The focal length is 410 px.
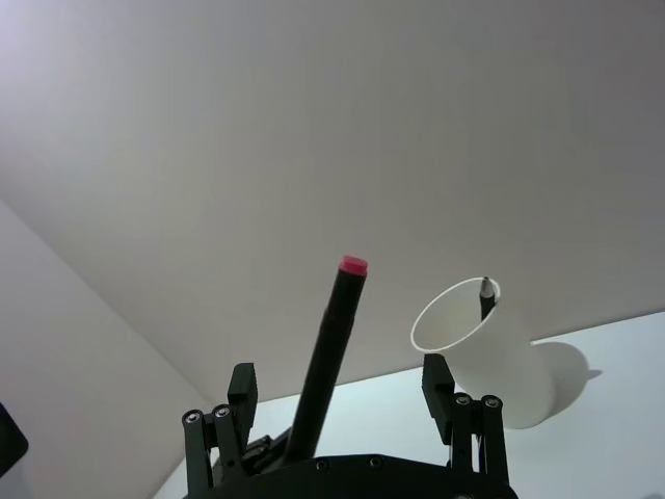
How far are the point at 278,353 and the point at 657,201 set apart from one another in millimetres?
534

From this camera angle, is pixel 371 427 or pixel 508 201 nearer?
pixel 508 201

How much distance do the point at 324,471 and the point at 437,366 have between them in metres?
0.070

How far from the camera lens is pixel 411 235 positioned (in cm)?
42.6

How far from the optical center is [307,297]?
0.560m

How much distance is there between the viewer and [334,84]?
1.214 ft

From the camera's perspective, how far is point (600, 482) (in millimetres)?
283

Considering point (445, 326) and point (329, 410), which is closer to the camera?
point (445, 326)

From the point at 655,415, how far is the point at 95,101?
0.657 meters

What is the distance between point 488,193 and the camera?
0.362 meters

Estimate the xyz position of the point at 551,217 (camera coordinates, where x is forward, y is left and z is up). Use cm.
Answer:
(34.8, -18.9, 2.7)

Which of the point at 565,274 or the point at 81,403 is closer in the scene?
the point at 565,274

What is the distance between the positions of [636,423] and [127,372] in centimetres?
78.8

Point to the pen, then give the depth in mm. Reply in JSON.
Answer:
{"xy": [326, 353], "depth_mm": 153}

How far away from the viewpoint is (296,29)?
0.355m

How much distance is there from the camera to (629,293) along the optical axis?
1.157 ft

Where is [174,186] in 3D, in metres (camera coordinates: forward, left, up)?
(0.548, 0.209, 0.085)

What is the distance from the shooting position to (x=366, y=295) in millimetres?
507
